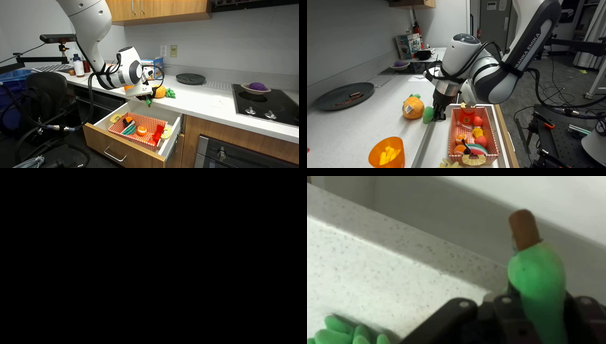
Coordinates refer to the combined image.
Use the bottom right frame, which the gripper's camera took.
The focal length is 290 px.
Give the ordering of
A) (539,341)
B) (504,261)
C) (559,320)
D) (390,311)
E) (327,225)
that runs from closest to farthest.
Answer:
1. (539,341)
2. (559,320)
3. (327,225)
4. (390,311)
5. (504,261)

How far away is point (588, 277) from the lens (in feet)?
1.114

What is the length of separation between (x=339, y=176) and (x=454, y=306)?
21.0 centimetres

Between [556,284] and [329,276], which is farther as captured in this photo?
[329,276]

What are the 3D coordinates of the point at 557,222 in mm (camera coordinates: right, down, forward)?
(111, -41, 307)

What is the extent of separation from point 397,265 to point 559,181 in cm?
18.9

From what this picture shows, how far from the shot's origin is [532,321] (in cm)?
13.5

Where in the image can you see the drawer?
[433, 194]

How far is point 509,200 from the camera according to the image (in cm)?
30.7

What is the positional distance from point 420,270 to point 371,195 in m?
0.202

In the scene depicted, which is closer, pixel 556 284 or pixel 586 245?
pixel 556 284

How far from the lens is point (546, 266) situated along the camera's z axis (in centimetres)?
13.8

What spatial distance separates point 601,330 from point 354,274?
0.164m

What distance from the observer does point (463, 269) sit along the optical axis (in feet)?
0.607

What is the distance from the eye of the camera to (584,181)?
273mm

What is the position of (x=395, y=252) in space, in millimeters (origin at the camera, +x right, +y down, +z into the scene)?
(-38, -5, 183)

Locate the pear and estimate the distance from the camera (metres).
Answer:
[538, 269], 0.138 metres

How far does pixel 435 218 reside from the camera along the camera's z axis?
349 millimetres

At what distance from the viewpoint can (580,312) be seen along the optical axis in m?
0.119
